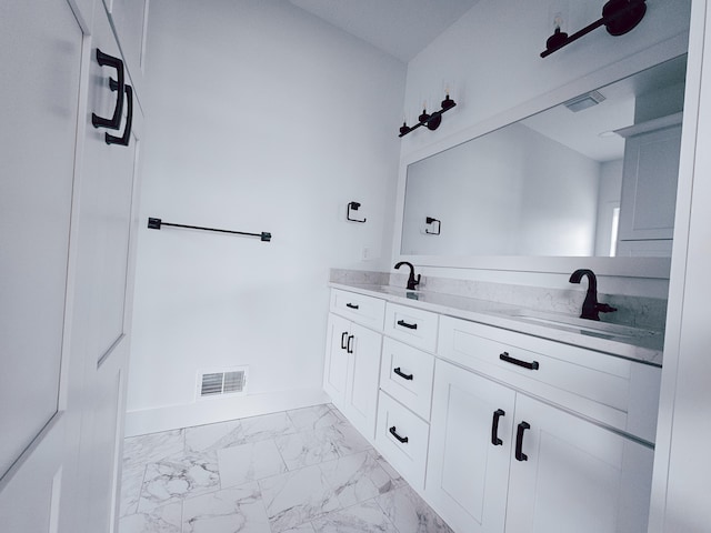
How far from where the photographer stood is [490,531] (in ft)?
3.12

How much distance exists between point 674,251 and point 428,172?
5.86ft

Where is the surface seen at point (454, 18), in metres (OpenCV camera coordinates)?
(0.67, -1.68, 2.03)

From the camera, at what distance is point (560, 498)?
794 mm

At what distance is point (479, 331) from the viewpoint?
41.2 inches

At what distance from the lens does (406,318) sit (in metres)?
1.41

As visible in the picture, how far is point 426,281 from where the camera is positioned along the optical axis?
213 cm

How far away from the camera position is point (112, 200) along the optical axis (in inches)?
25.0

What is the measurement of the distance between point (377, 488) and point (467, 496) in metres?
0.52

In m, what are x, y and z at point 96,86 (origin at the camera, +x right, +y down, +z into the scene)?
(-0.42, -0.29, 0.49)

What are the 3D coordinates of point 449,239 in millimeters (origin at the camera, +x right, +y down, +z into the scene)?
(623, -181, 1993)

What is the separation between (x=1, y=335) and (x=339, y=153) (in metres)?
2.16

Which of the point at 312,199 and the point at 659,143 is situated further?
the point at 312,199

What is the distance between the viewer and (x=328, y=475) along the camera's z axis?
1449 mm

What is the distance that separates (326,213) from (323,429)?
143cm

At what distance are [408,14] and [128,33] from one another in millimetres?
2008

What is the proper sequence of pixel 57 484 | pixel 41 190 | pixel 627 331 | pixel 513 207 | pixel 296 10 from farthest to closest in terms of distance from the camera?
pixel 296 10 → pixel 513 207 → pixel 627 331 → pixel 57 484 → pixel 41 190

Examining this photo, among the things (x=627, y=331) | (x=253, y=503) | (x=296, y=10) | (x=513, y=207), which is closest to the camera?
(x=627, y=331)

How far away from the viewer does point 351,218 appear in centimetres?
227

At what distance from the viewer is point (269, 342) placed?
6.61 feet

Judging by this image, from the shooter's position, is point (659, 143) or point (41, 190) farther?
point (659, 143)

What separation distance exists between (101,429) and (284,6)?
2.49 metres

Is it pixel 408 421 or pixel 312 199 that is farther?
pixel 312 199
